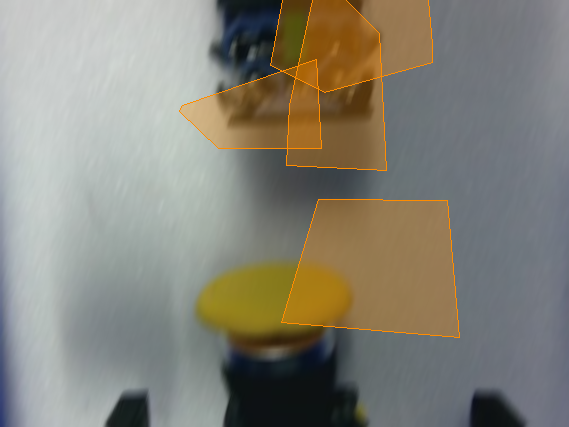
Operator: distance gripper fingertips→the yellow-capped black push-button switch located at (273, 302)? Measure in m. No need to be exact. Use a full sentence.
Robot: Right now, the yellow-capped black push-button switch located at (273, 302) is 0.05 m from the gripper tips.
